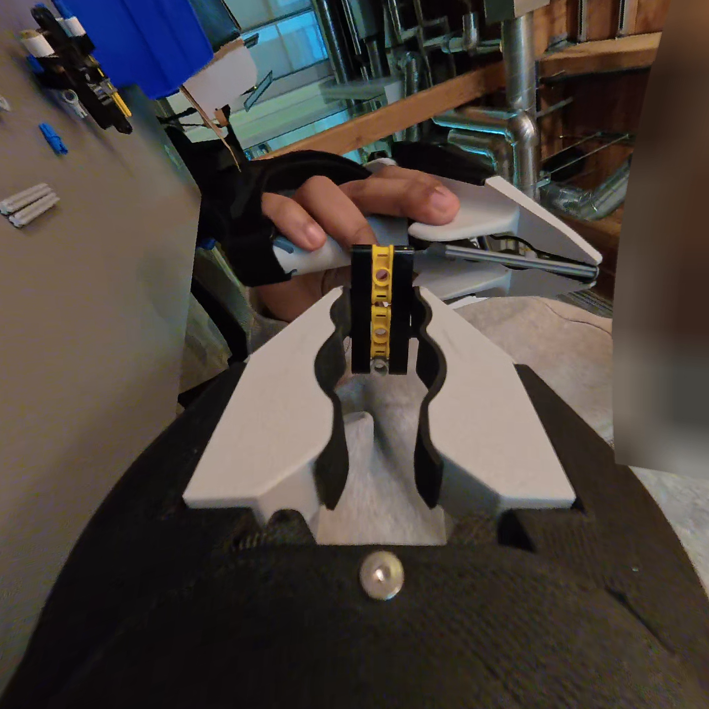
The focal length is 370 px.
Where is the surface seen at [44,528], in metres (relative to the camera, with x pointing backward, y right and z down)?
(-0.106, -0.078, 0.043)

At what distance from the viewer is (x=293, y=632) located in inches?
1.93

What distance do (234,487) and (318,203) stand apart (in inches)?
5.32

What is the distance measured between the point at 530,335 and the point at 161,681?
30.3cm

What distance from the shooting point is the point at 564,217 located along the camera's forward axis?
9.265 ft

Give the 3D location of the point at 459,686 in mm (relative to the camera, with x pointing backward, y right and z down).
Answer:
(-43, 12, 37)

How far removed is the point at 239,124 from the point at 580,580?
235.69 inches

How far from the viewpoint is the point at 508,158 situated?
8.282 feet

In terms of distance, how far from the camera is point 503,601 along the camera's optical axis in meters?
0.049

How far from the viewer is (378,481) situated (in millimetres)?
224

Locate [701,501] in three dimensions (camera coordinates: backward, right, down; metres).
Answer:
(-0.175, 0.174, 0.072)

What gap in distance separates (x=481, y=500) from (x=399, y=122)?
319.2 cm

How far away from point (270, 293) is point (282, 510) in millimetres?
176

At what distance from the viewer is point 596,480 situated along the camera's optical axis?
0.065 m

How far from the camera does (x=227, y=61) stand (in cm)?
39.5

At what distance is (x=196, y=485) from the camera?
0.070m

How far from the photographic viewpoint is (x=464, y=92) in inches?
103.94

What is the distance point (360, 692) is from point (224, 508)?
3.4 cm
